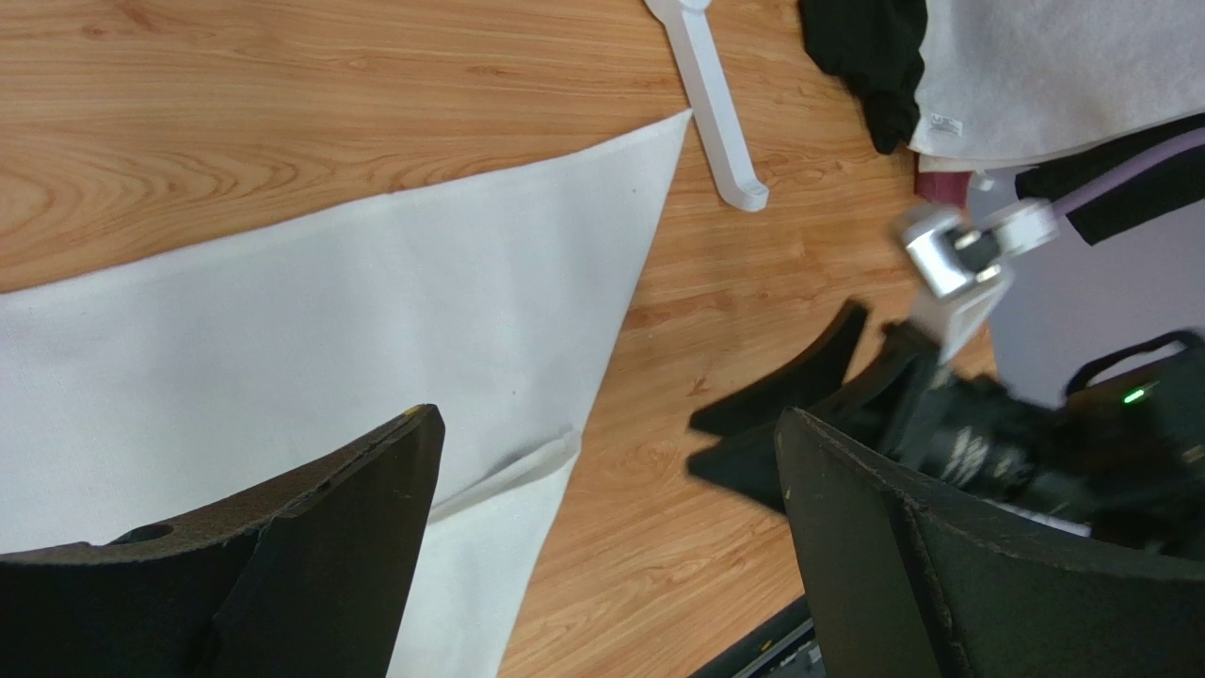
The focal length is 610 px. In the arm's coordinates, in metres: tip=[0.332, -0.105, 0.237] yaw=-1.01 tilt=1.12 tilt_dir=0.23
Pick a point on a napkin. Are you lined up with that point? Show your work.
Napkin: pixel (354, 311)
Going straight down, the gripper lands at: (379, 427)
Gap right in the image ≈ -0.017 m
Gap up in the image ≈ 0.063 m
Image right, in the arm's axes = (cos(yaw), sin(yaw)) = (cos(-1.01), sin(-1.01)) = (0.532, -0.847)
Image up, in the arm's axes = (-sin(yaw), cos(yaw)) = (0.847, 0.532)
Move = gap right × image right + gap up × image up = -0.017 × (0.532, -0.847) + 0.063 × (0.847, 0.532) = (0.044, 0.048) m
Target = tip + move = (0.332, -0.105) + (0.044, 0.048) = (0.376, -0.057) m
Distance to move = √(0.044² + 0.048²) = 0.065 m
Lined up (within 0.02 m)? 0.065 ≥ 0.02, so no
